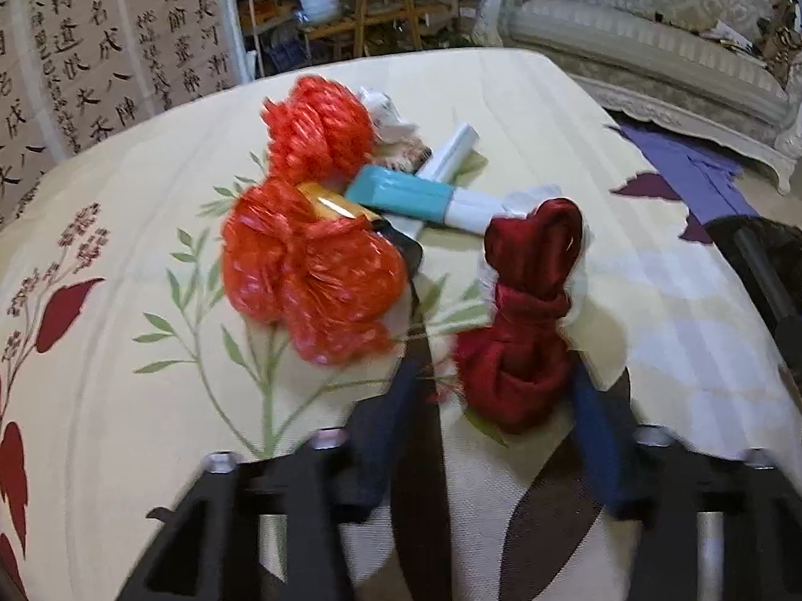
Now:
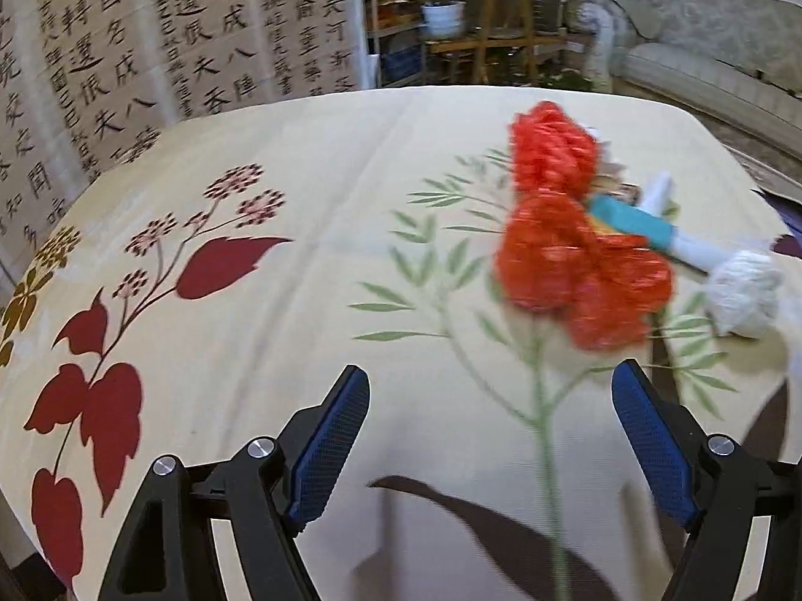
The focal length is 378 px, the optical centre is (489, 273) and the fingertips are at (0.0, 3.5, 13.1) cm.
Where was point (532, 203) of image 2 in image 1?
[238, 203]
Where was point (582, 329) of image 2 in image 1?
[297, 342]
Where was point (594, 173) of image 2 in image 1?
[373, 143]
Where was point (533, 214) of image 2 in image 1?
[235, 215]
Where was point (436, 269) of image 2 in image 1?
[198, 289]
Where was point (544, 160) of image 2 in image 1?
[288, 143]
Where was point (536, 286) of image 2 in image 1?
[244, 298]
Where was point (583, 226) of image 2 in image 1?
[286, 219]
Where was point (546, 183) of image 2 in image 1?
[289, 170]
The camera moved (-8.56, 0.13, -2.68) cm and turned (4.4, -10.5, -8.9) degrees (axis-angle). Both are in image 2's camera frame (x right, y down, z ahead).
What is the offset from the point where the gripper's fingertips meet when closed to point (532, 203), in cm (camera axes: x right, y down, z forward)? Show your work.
Match in image 1: (238, 203)
Lens distortion: too large to triangulate
Estimated depth ≈ 16.1 cm
Right of the camera = (x - centre x) · depth / focal length = (532 - 489) · 16.1 / 378 = 1.8 cm
Down from the camera = (y - centre y) · depth / focal length = (203 - 273) · 16.1 / 378 = -3.0 cm
From the fingertips = (right, down, depth) - fingertips = (1.8, -3.0, 16.1) - (0.0, 3.5, 13.1) = (1.8, -6.5, 3.0) cm
If I closed now, would that point be between the fingertips? no
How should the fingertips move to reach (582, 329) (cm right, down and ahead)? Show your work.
Match in image 1: (297, 342)
Lens distortion: too large to triangulate
Estimated depth ≈ 15.2 cm
Right of the camera = (x - centre x) · depth / focal length = (582 - 489) · 15.2 / 378 = 3.7 cm
Down from the camera = (y - centre y) · depth / focal length = (329 - 273) · 15.2 / 378 = 2.3 cm
From the fingertips = (right, down, depth) - fingertips = (3.7, 2.3, 15.2) - (0.0, 3.5, 13.1) = (3.7, -1.2, 2.1) cm
If I closed now, would that point be between the fingertips? no
